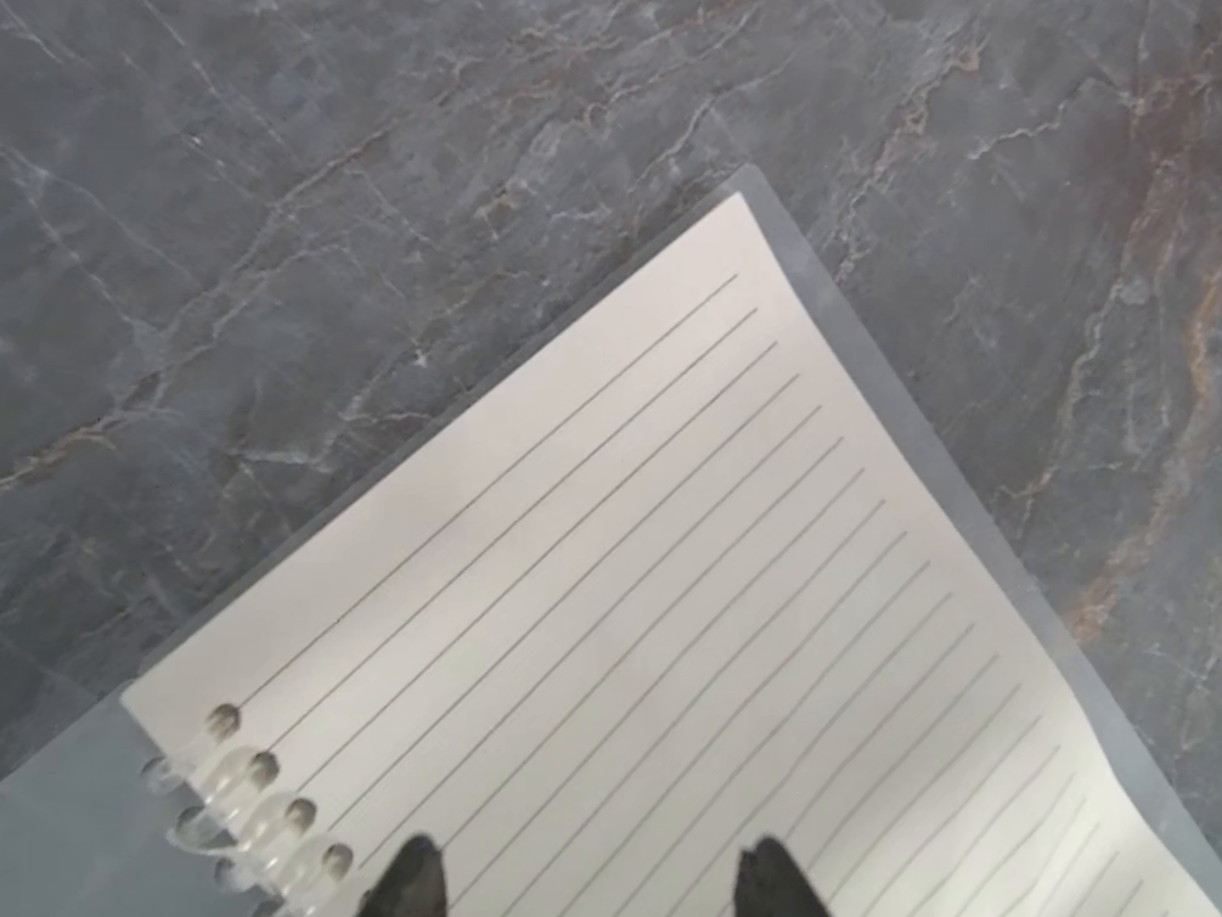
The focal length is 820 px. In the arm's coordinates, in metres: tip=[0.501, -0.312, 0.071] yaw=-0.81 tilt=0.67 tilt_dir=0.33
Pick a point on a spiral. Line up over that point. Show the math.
Spiral: pixel (255, 830)
Going straight down, the gripper lands at: (497, 738)
Error right in the picture ≈ -0.041 m
Error up in the picture ≈ -0.011 m
Picture right, in the arm's axes = (cos(yaw), sin(yaw)) = (cos(-0.81), sin(-0.81)) = (0.689, -0.724)
Picture up, in the arm's axes = (-sin(yaw), cos(yaw)) = (0.724, 0.689)
Move = error right × picture right + error up × picture up = -0.041 × (0.689, -0.724) + (-0.011) × (0.724, 0.689) = (-0.036, 0.022) m
New position = tip + move = (0.501, -0.312) + (-0.036, 0.022) = (0.465, -0.290) m
Length of the move = √((-0.036)² + 0.022²) = 0.042 m
Lined up before moving (within 0.02 m)? 0.042 ≥ 0.02, so no
